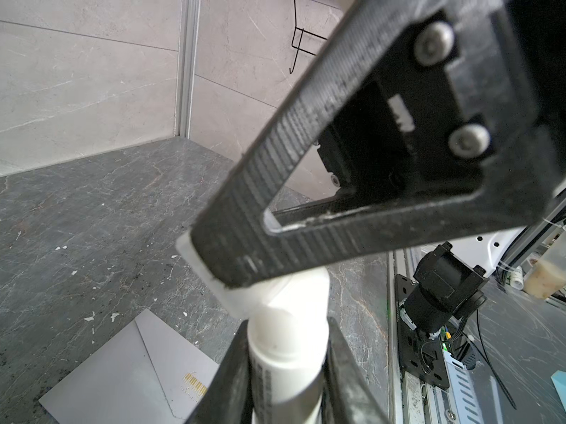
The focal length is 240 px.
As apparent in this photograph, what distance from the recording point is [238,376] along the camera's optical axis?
2.90 inches

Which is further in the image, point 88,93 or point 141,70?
point 141,70

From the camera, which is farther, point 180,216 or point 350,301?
point 180,216

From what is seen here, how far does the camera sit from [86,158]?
1.754 feet

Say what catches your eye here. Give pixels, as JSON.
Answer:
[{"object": "white glue stick", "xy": [288, 359]}, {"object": "translucent cap", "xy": [203, 266]}]

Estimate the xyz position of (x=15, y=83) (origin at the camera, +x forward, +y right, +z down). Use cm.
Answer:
(41.5, -46.5, -20.9)

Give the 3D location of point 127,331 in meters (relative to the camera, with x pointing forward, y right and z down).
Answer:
(0.292, -0.183, 0.132)

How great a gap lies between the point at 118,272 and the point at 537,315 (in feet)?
2.828

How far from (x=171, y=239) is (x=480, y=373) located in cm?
55.1

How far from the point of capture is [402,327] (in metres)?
0.404

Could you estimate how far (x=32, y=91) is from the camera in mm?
438

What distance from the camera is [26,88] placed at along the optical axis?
0.430 meters

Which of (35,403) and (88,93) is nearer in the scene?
(35,403)

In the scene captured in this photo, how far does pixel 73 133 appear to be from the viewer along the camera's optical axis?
0.530 meters

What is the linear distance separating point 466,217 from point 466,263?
1.169 feet

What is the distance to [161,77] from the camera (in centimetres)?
67.0

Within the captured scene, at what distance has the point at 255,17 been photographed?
60.8 centimetres

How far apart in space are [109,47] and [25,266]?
18.07 inches
